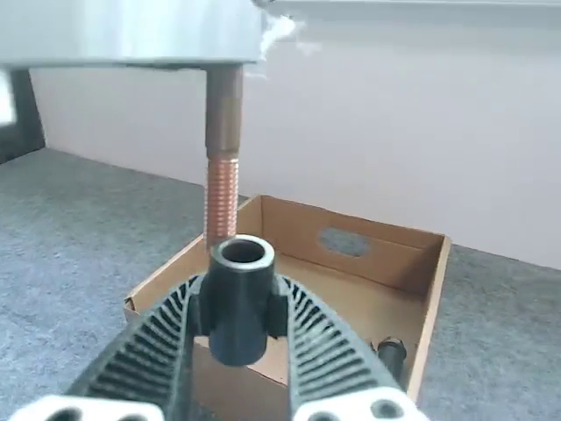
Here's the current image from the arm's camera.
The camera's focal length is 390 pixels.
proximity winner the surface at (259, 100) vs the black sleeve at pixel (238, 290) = the black sleeve at pixel (238, 290)
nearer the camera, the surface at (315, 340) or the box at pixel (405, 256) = the surface at (315, 340)
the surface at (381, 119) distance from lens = 419 millimeters
